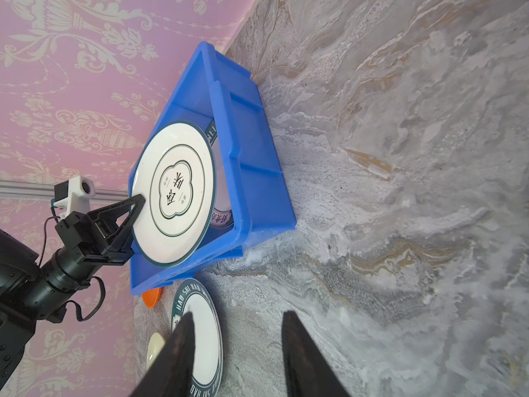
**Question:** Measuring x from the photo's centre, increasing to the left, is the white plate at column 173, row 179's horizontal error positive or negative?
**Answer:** positive

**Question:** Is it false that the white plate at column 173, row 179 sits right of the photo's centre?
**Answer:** yes

